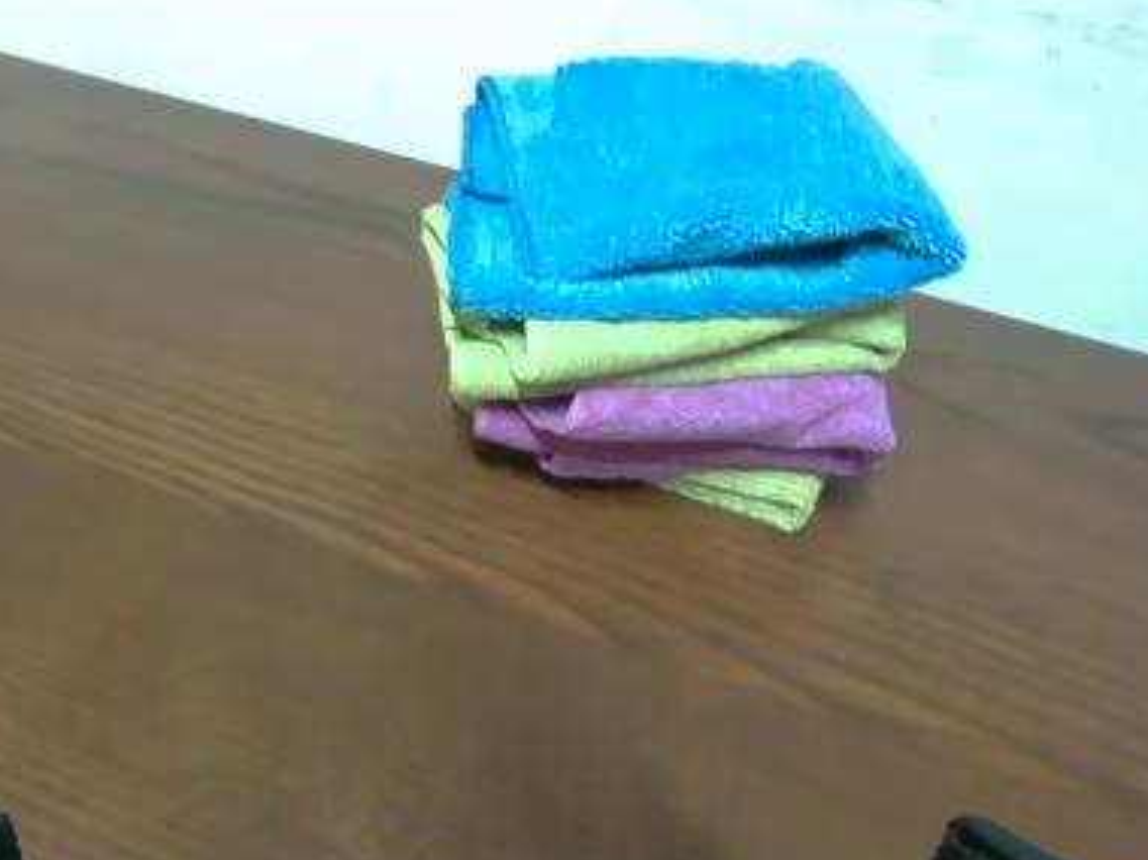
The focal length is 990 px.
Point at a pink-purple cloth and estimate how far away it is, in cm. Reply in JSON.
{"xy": [804, 422], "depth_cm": 34.7}
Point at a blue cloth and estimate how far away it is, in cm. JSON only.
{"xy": [683, 186], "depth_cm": 32.4}
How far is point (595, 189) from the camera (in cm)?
32.9
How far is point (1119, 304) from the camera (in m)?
0.571
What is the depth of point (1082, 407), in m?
0.497
